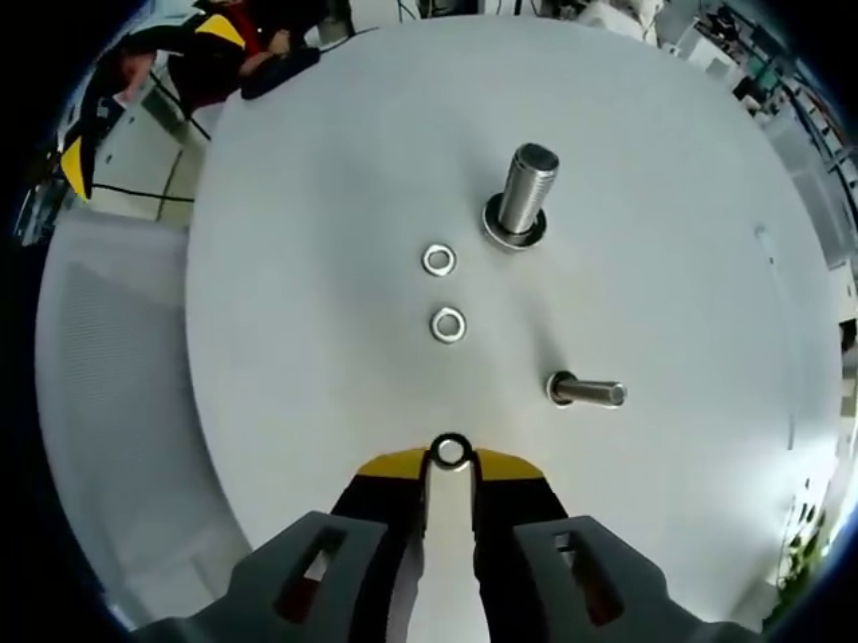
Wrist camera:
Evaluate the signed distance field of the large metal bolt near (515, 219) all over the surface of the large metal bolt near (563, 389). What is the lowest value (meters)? around 0.066 metres
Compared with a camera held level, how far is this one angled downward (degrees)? around 79°
